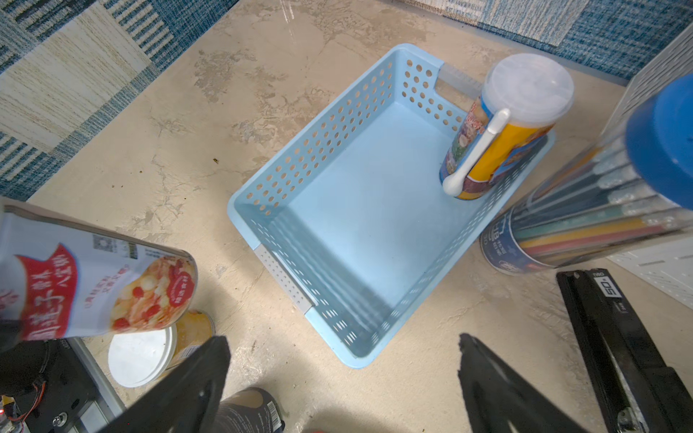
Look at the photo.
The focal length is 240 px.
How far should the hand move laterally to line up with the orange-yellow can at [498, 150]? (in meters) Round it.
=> Right 0.14 m.
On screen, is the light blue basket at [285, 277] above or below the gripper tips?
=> Above.
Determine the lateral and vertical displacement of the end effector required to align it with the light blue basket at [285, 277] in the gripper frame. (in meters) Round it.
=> Left 0.06 m, down 0.07 m.
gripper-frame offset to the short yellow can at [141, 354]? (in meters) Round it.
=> Left 0.20 m, down 0.13 m, forward 0.09 m.
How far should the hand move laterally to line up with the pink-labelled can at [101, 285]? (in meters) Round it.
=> Left 0.14 m.
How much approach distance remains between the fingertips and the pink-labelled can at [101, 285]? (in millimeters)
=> About 45 mm.
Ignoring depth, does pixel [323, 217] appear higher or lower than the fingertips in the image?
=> Higher.
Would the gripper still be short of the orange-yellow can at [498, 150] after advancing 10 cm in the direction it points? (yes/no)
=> Yes.
